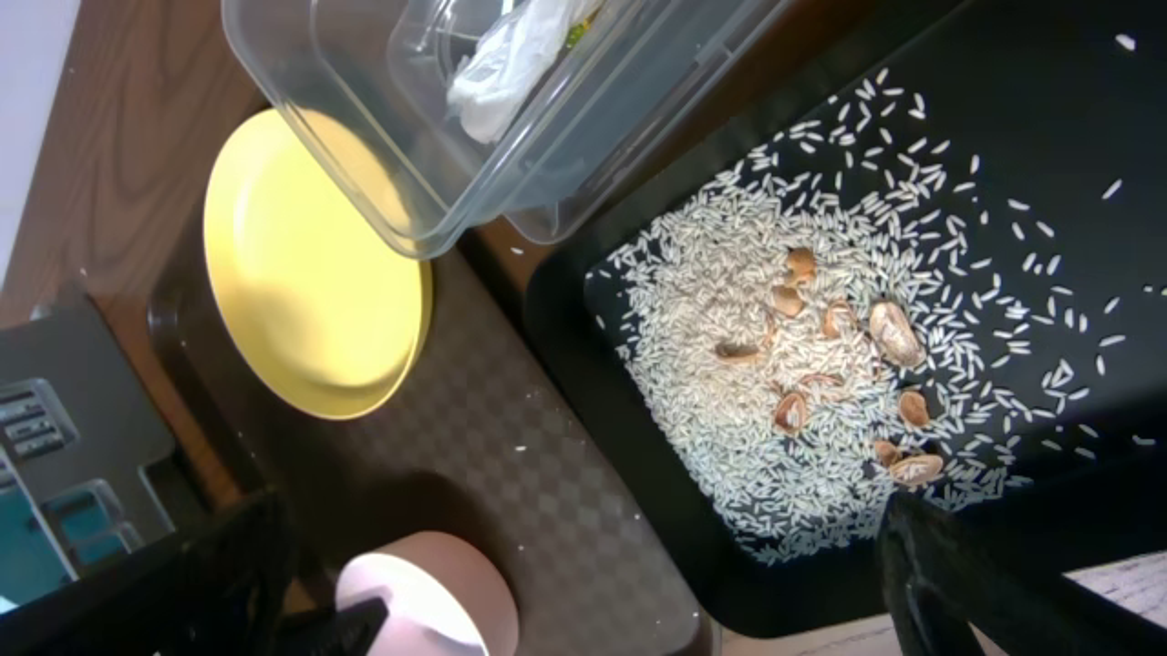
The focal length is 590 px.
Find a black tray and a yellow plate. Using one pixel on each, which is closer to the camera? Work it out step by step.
Black tray: at (1084, 520), depth: about 20.7 cm
Yellow plate: at (321, 297), depth: about 37.3 cm
Comparison: 20.7 < 37.3
Closer: black tray
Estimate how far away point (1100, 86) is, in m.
0.187
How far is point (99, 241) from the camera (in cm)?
49.1
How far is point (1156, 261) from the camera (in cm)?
19.1
